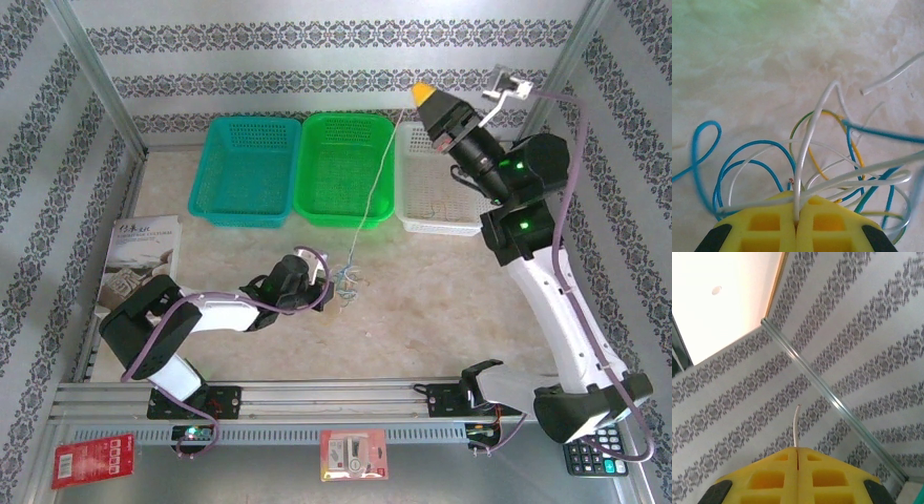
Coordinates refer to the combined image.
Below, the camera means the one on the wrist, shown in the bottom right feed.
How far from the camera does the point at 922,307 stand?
476mm

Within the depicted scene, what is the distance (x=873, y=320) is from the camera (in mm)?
588

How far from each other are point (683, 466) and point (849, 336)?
2.320 ft

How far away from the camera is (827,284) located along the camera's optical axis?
625 mm

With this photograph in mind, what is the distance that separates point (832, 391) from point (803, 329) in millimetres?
305

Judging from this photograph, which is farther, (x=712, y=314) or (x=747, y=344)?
(x=712, y=314)

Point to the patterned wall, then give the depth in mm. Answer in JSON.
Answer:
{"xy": [863, 331], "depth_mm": 629}

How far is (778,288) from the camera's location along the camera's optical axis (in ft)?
2.57

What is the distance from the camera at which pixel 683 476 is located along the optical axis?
0.67 m

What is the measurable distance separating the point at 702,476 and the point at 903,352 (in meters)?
0.75

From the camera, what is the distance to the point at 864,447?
92.1 cm

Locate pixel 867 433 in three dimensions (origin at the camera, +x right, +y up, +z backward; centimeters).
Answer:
(31.0, -24.9, -91.9)

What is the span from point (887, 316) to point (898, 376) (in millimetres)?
197

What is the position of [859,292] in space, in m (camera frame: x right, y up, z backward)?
(0.167, 0.234, -0.568)

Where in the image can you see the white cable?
(796, 425)

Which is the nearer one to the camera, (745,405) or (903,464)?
(745,405)

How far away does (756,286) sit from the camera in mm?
2706

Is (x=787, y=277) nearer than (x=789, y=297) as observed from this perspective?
Yes

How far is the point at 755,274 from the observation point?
2524mm
